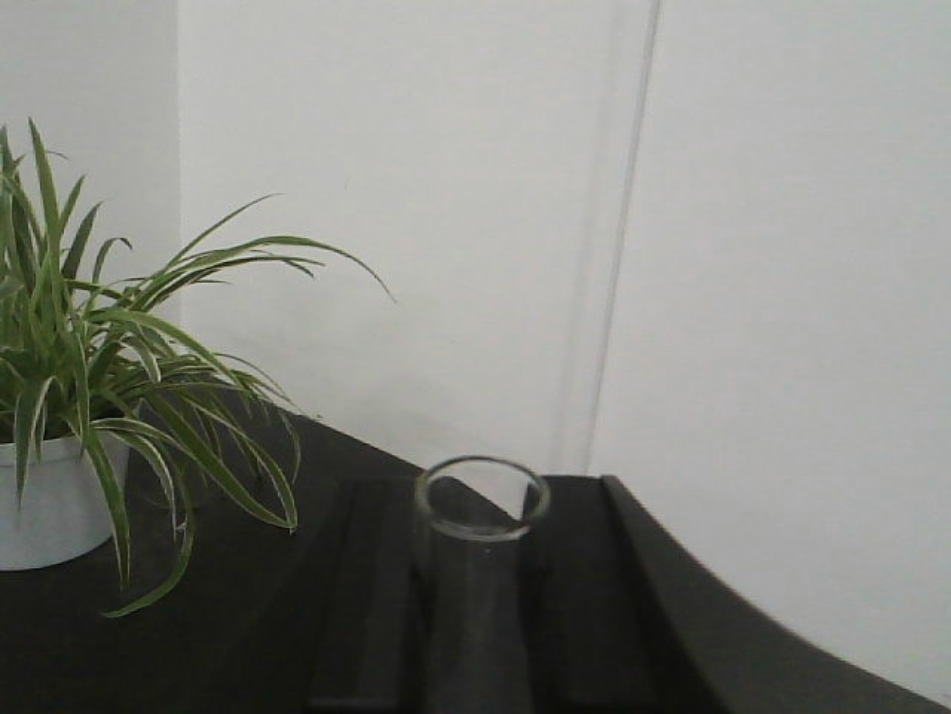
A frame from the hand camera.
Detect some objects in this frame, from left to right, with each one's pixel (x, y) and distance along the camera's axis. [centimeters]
white plant pot: [63, 515], 65.5 cm
green spider plant: [88, 359], 60.9 cm

